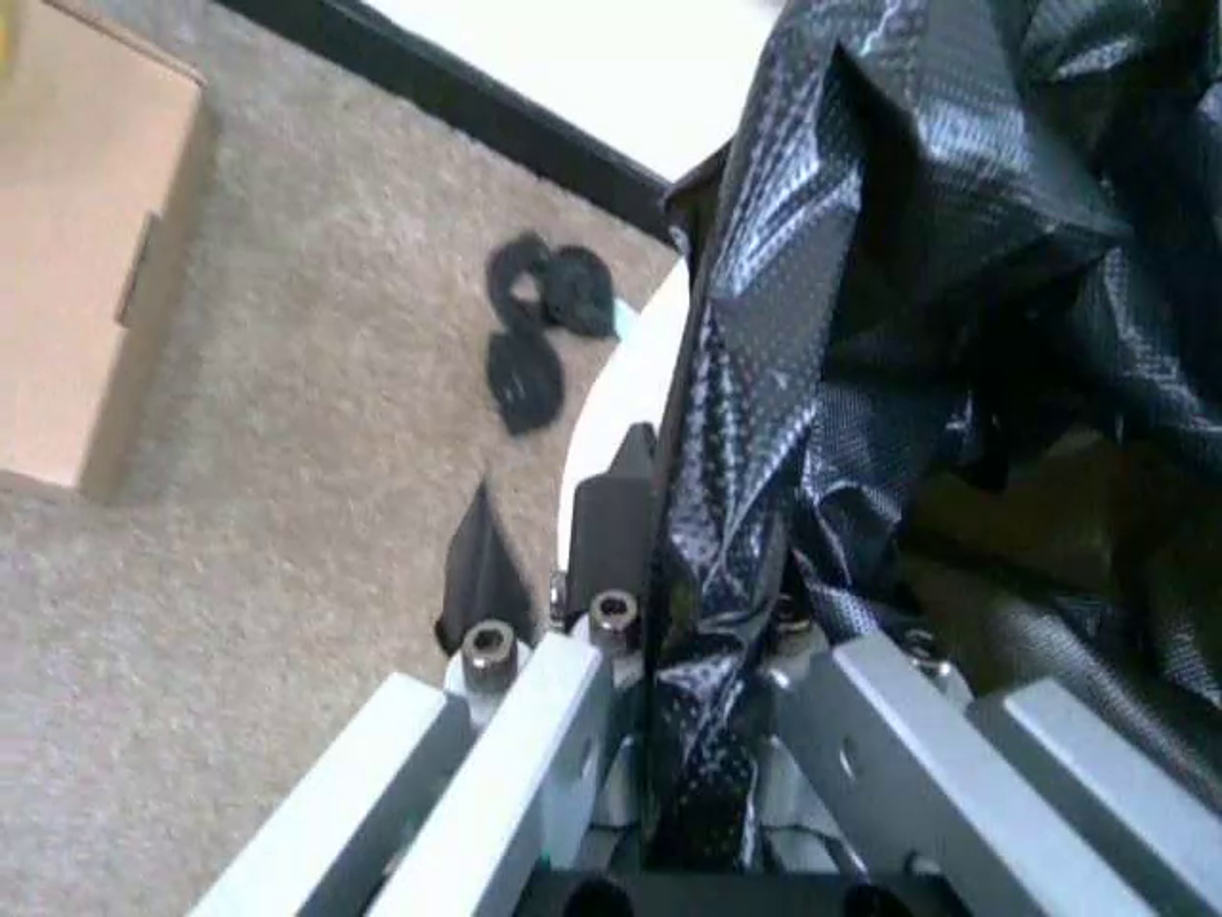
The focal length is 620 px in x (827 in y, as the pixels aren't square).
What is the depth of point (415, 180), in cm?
46.0
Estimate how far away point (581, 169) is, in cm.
50.3
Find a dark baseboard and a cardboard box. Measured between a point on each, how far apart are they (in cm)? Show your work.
Dark baseboard: at (354, 37), depth ~ 42.5 cm
Cardboard box: at (104, 123), depth ~ 32.2 cm
Difference across the image ~ 12.6 cm
Depth difference = 42.5 - 32.2 = 10.3 cm
Total distance = sqrt(difference across the image**2 + depth difference**2) = sqrt(12.6**2 + 10.3**2) = 16.3 cm
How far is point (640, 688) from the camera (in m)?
0.093
